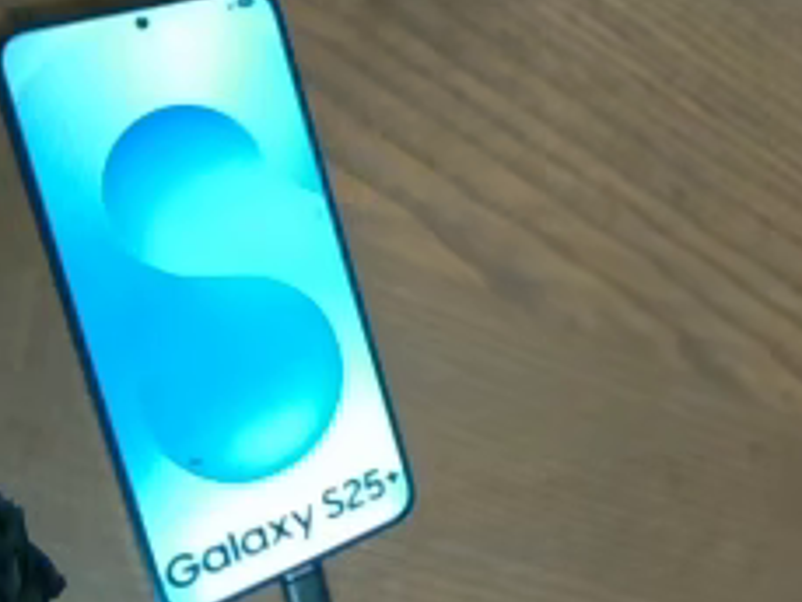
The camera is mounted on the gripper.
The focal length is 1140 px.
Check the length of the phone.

Approximately 0.157 m.

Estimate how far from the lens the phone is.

Approximately 0.295 m.

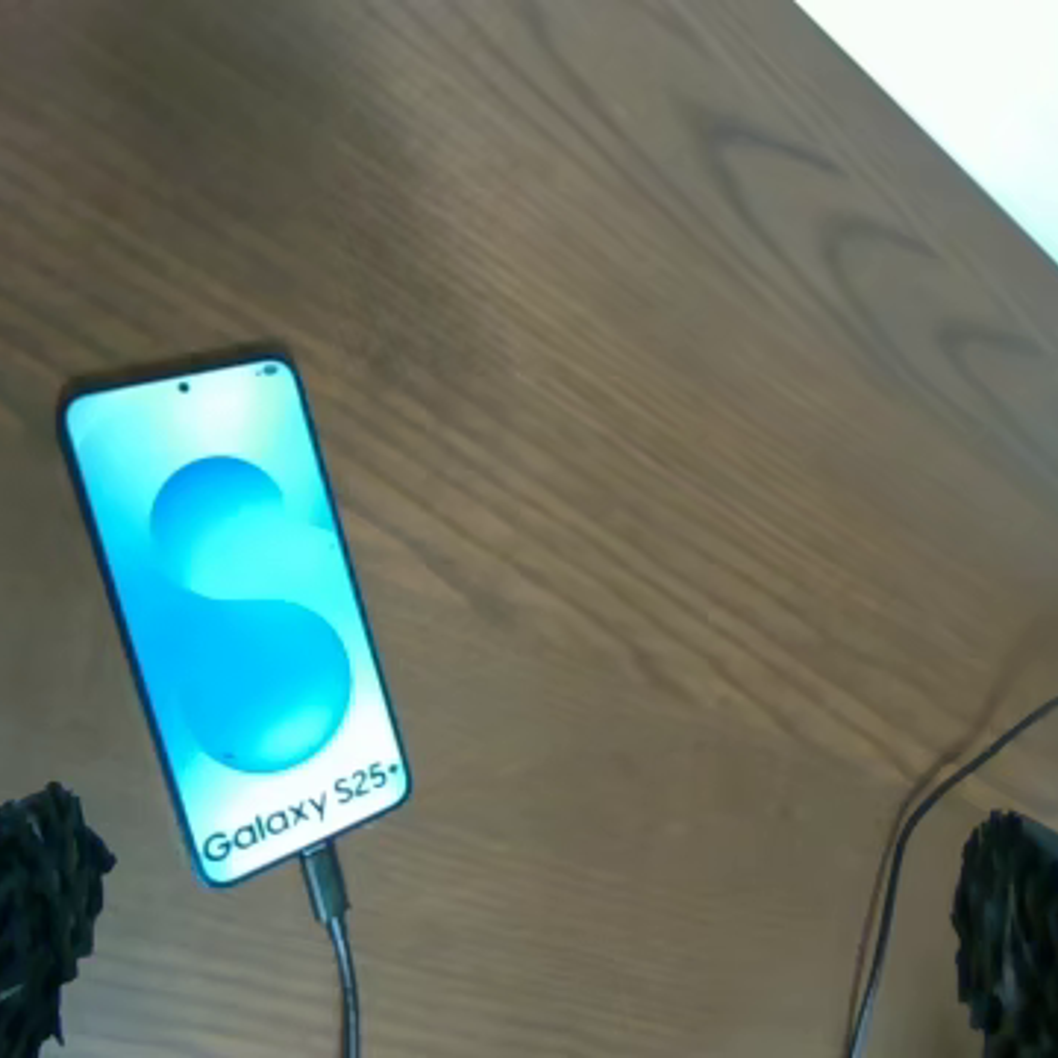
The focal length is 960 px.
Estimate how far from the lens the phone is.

Approximately 0.295 m.

